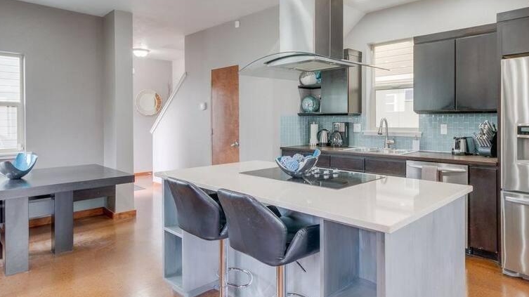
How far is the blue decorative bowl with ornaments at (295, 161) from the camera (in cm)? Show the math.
Opposite edges: (275, 161), (321, 152)
Physical size ≈ 32.1 cm
Size in pixels = √((321 − 275)² + (161 − 152)²) = 47 px
Focal length ≈ 350 px
Depth = focal length × physical size ÷ size in pixels = 350 × 32.1 ÷ 47 = 239.0 cm
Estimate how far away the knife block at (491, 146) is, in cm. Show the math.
Opposite edges: (496, 131), (496, 157)
Physical size ≈ 26.4 cm
Size in pixels = 157 − 131 = 26 px
Depth = focal length × physical size ÷ size in pixels = 350 × 26.4 ÷ 26 = 355.4 cm
